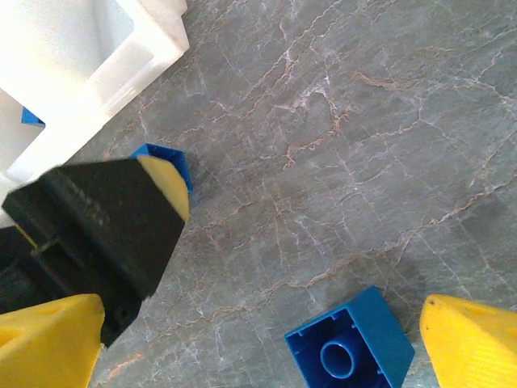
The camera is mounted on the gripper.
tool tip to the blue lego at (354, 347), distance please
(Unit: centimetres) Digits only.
4.6
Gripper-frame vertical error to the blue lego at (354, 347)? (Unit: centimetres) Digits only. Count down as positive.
2.9
